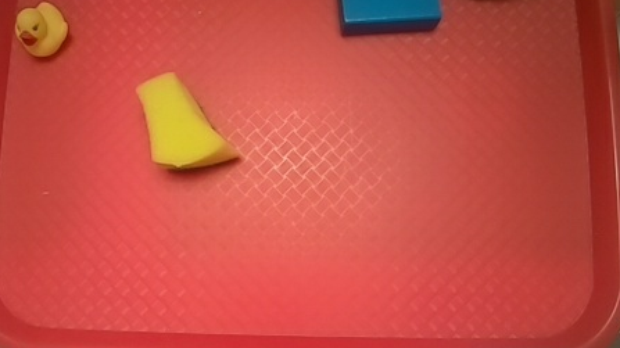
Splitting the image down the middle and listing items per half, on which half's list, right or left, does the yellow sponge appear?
left

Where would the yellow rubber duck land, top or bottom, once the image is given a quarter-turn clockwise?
top

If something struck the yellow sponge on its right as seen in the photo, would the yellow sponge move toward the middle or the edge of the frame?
the edge

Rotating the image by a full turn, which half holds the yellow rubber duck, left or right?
left

